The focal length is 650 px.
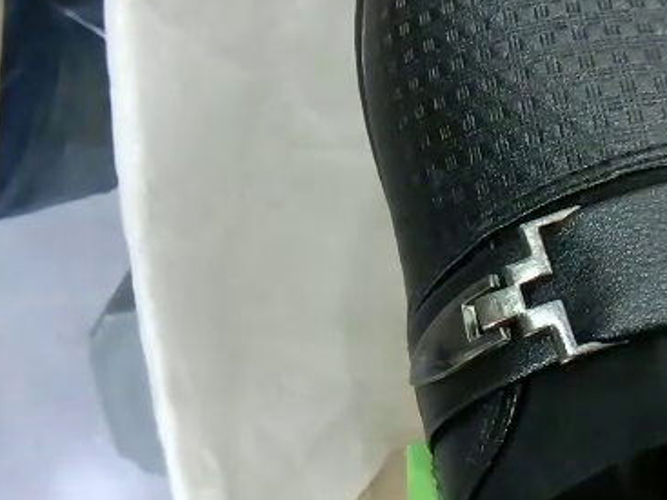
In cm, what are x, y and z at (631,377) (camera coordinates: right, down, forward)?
(4.2, 1.8, 8.6)

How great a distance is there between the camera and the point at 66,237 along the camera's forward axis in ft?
4.01

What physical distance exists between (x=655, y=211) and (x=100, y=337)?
85.8 cm

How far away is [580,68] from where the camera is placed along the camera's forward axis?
0.323ft

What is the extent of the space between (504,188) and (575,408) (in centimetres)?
3.7

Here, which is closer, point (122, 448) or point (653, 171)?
point (653, 171)

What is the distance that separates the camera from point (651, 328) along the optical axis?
0.09 meters

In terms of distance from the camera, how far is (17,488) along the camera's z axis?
1.43m

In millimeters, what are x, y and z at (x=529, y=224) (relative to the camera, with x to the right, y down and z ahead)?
(30, -4, 99)

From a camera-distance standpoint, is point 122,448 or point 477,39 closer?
point 477,39

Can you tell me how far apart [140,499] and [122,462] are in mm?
103

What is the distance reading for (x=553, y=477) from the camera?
8.9 centimetres

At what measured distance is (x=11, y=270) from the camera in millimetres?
1254

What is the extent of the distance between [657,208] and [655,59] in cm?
2.6

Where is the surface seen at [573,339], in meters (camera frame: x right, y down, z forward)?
(0.035, 0.013, 0.090)

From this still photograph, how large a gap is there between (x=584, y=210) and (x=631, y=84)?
2.3 cm

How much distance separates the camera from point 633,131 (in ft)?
0.31

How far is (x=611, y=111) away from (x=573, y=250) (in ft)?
0.08

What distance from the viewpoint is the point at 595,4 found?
0.10 metres

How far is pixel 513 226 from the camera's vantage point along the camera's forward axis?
0.10 metres
